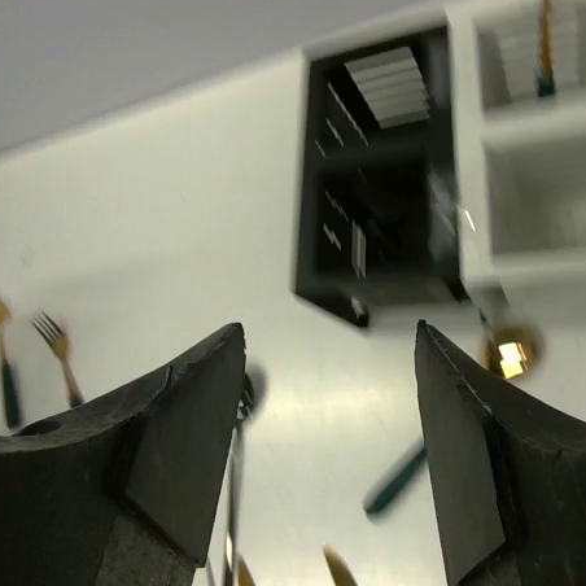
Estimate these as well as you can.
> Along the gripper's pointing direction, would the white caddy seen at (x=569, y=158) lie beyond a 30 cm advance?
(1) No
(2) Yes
(1) No
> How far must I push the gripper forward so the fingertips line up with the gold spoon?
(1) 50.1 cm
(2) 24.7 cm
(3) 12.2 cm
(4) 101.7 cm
(2) 24.7 cm
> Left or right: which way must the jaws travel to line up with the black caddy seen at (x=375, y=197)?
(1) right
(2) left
(1) right
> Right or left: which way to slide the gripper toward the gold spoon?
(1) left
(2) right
(2) right
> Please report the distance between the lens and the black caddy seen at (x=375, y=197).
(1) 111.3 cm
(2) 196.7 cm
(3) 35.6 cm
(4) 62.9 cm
(3) 35.6 cm
